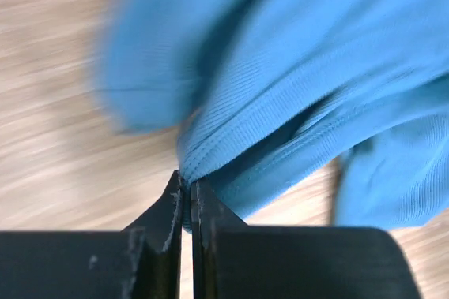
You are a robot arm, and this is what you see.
Input: Check the distance from my fingertips to the teal cloth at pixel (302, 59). Answer in centimetres.
Output: around 8.7 centimetres
